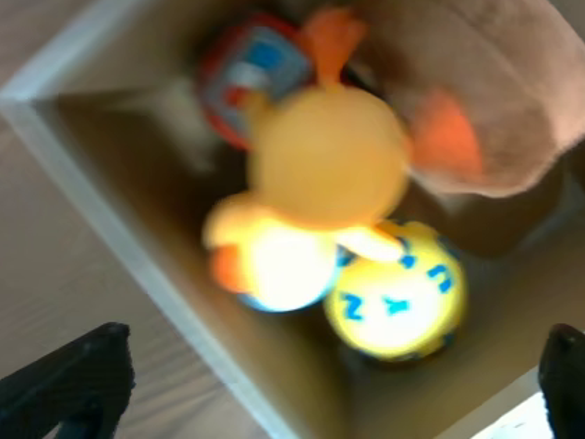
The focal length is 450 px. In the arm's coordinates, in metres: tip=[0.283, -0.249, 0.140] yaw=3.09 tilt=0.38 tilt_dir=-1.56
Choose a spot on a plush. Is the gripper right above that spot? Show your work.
Plush: pixel (475, 56)
Where the gripper would land: (332, 252)
Gap right in the image ~ 0.051 m
Gap up in the image ~ 0.078 m
Image right, in the arm's axes = (cos(yaw), sin(yaw)) = (cos(3.09), sin(3.09)) = (-0.999, 0.052)
Image up, in the arm's axes = (-sin(yaw), cos(yaw)) = (-0.052, -0.999)
Move = gap right * image right + gap up * image up = 0.051 * (-0.999, 0.052) + 0.078 * (-0.052, -0.999) = (-0.055, -0.075) m
Target = tip + move = (0.283, -0.249) + (-0.055, -0.075) = (0.228, -0.324) m
Distance to move = sqrt((-0.055)**2 + (-0.075)**2) = 0.093 m
Lined up (within 0.02 m)? 0.093 >= 0.02, so no
